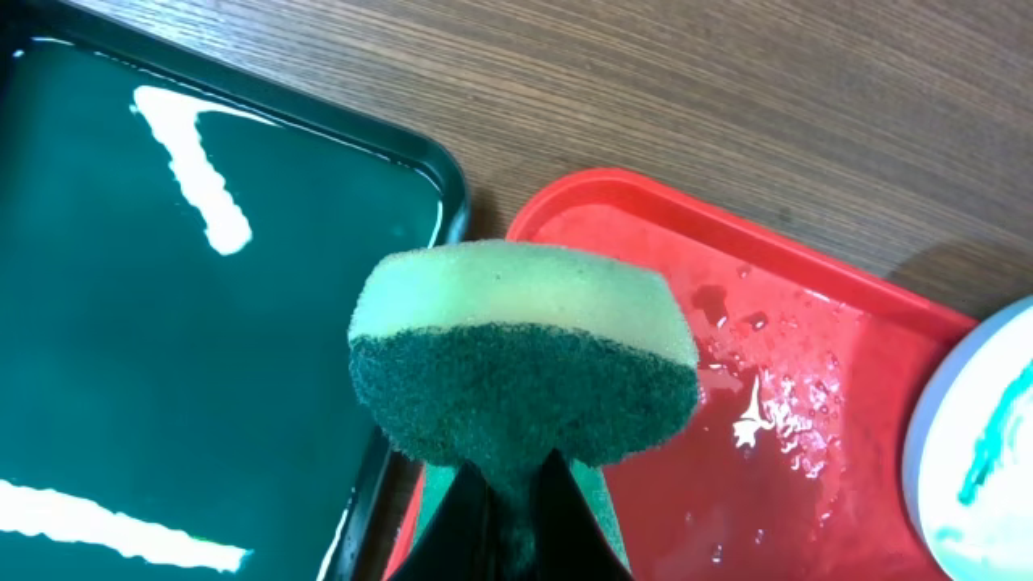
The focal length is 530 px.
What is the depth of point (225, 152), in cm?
21.2
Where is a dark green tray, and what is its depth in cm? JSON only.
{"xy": [188, 428], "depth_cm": 21.8}
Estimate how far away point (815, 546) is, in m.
0.281
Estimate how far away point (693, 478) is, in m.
0.264
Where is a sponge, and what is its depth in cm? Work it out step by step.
Position in the image: (525, 355)
Endpoints: (407, 454), (623, 265)
Apparent span = sqrt((623 - 407)^2 + (454 - 265)^2) = 287 px
Real span ≈ 4.7 cm
Distance = focal length * real span / apparent span = 530 * 4.7 / 287 = 8.7 cm
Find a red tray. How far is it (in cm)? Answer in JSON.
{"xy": [762, 501], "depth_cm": 27.3}
